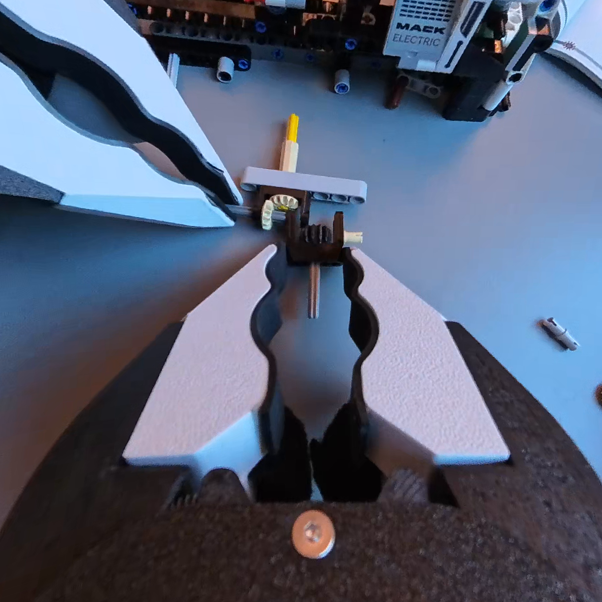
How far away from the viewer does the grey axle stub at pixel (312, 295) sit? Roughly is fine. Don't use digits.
fifteen centimetres

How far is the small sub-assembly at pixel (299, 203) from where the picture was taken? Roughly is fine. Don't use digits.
sixteen centimetres

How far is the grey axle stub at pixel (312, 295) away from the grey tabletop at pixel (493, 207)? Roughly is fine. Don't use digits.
ten centimetres

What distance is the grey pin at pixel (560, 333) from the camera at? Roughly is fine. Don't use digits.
fifteen centimetres

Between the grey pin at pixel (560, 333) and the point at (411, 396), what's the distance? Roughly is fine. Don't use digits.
twelve centimetres

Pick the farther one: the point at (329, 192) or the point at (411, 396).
the point at (329, 192)

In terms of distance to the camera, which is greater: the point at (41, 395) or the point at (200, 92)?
the point at (200, 92)

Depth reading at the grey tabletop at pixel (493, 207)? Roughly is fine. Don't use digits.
seventeen centimetres

